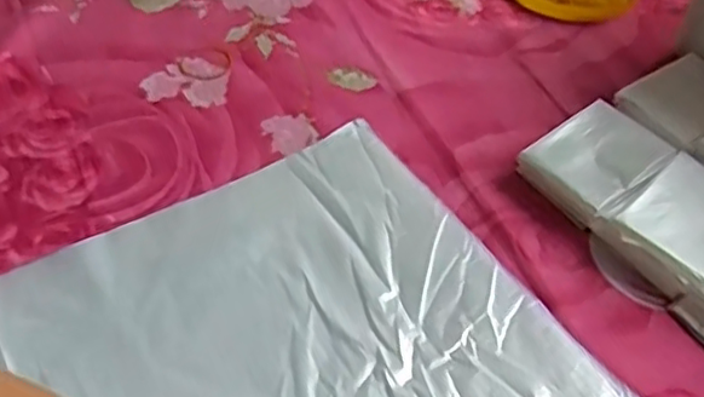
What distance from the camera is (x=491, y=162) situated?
0.493 meters

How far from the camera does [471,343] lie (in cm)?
40.0

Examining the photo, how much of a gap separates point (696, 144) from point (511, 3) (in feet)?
0.667

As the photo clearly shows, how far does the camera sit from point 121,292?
0.411 m

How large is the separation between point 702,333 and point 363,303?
189mm

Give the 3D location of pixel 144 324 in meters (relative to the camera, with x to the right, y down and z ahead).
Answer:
(-0.112, 0.068, 0.401)

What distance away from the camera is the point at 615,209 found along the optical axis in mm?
444

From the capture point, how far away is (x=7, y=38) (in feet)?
1.808

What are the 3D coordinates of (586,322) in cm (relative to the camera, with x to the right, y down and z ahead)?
(13.1, 6.9, 41.5)

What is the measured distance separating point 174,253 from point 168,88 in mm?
152

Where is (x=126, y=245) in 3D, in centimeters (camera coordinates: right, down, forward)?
(-13.1, 2.7, 43.1)

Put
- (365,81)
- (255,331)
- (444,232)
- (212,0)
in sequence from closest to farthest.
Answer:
1. (255,331)
2. (444,232)
3. (365,81)
4. (212,0)

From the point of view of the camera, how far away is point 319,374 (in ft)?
1.251

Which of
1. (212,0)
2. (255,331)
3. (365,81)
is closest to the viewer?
(255,331)

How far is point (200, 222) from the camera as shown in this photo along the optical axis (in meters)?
0.441

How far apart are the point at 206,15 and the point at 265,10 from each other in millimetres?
47

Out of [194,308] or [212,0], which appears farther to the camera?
[212,0]

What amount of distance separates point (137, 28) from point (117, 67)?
0.050 m

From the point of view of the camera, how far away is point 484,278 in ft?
1.409

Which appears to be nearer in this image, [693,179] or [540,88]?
[693,179]

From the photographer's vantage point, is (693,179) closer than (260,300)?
No

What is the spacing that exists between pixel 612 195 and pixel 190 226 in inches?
10.04

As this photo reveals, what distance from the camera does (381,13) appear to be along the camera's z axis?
602mm
